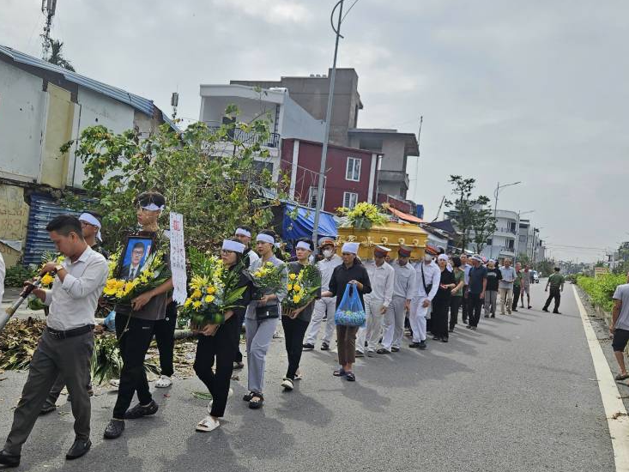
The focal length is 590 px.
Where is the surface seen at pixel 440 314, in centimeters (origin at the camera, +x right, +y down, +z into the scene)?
(266, 166, 1279)

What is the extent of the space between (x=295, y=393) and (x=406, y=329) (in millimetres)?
7459

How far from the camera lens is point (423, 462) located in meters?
4.97

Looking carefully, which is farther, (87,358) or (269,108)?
(269,108)

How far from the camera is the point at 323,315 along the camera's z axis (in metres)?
10.5

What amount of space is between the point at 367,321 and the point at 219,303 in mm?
5417

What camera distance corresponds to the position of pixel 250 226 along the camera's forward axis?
12556 millimetres

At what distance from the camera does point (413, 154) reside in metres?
53.3

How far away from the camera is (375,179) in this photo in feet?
129

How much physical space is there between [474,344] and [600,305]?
13792mm

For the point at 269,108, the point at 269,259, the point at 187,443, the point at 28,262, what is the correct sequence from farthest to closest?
the point at 269,108
the point at 28,262
the point at 269,259
the point at 187,443

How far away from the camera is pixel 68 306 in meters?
4.12

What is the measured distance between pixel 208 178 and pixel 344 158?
27419mm

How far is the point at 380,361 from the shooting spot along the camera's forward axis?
378 inches

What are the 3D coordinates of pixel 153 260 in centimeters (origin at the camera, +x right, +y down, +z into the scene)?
(-142, 22, 512)

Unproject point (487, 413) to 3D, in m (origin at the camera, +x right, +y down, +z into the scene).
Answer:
(1.95, 2.00, 6.85)

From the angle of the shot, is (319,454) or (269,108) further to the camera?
(269,108)

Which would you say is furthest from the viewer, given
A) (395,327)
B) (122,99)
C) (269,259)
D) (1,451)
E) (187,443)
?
(122,99)

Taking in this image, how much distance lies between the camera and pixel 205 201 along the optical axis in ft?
37.6

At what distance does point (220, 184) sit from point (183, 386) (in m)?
6.00

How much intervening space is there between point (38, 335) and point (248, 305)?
3372mm

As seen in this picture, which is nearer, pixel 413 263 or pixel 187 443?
pixel 187 443

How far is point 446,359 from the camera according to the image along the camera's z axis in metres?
10.5
